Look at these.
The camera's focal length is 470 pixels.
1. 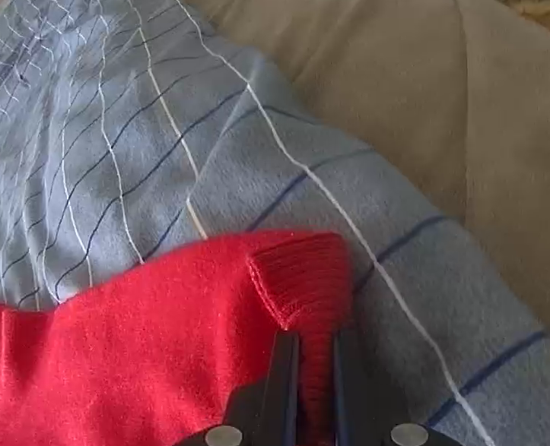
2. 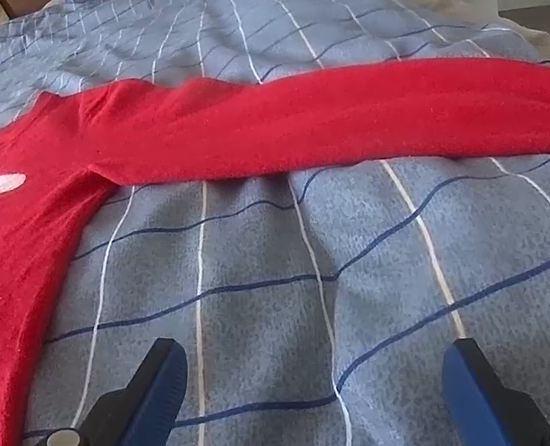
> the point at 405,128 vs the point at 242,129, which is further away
The point at 242,129 sits farther back.
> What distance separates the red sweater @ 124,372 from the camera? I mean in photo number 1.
It's roughly 198 mm from the lens.
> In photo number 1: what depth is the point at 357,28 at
It's about 272 mm away.
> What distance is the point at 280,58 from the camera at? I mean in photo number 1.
299 mm from the camera.
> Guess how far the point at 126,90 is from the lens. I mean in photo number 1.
Roughly 325 mm.
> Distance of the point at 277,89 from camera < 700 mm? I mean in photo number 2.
yes
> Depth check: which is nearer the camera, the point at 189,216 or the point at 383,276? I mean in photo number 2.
The nearer one is the point at 383,276.
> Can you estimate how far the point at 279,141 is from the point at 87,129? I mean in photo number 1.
Best guess: 208 mm.
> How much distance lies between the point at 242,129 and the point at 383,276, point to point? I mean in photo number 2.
Roughly 148 mm.
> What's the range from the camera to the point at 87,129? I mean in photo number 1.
Its depth is about 340 mm.
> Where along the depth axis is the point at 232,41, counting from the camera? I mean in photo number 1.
357 mm from the camera.
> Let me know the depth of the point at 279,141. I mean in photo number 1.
200 mm.
